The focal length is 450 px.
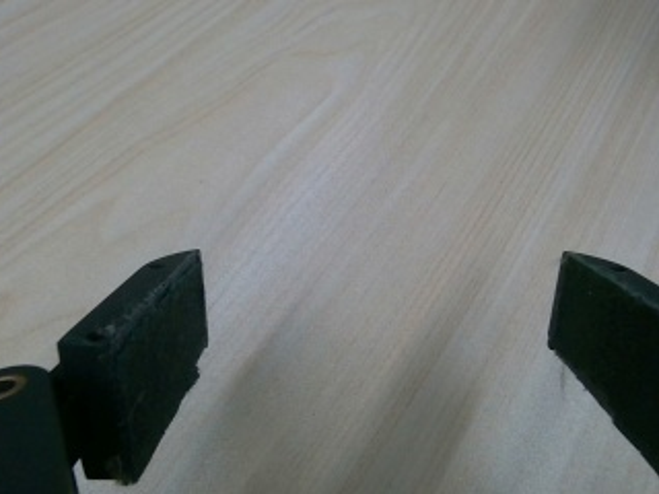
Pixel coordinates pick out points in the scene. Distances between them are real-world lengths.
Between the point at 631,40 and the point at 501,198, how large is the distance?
0.114 metres

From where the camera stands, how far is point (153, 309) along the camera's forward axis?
0.073m

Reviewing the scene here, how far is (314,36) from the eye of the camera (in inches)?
7.23

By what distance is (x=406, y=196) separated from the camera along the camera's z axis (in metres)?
0.149

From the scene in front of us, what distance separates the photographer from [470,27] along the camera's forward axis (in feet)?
0.627

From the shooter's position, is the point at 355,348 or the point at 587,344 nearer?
the point at 587,344

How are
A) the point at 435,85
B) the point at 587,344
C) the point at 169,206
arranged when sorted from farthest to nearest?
the point at 435,85 → the point at 169,206 → the point at 587,344

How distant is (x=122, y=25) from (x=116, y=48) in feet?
0.045

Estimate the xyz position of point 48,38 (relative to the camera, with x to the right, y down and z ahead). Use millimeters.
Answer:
(-111, -82, 176)

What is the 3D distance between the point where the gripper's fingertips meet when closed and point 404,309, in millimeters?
24

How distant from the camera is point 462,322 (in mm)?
130

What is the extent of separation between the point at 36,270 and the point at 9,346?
23 mm

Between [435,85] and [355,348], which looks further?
[435,85]

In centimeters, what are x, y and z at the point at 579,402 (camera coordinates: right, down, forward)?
(6.9, 4.3, 12.0)

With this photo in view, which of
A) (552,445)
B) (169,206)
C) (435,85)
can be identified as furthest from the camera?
(435,85)

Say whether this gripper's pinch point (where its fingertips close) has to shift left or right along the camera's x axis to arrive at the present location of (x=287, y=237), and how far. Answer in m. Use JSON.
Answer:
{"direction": "left", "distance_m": 0.026}

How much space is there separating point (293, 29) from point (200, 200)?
0.293 feet

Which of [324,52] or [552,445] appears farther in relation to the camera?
[324,52]

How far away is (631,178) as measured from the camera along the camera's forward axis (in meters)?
0.157

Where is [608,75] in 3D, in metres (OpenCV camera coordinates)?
(0.116, -0.072, 0.182)

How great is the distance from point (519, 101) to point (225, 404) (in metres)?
0.152

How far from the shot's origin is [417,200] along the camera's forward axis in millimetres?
148

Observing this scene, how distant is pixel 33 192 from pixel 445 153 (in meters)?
0.138

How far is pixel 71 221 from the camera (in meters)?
0.139

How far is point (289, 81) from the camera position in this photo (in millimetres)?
171

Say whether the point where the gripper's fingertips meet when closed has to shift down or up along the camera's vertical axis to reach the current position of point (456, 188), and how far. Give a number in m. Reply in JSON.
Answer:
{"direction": "up", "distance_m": 0.027}

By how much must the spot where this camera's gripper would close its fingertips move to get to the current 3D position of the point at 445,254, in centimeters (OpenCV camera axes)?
(2.4, -0.4, 2.8)
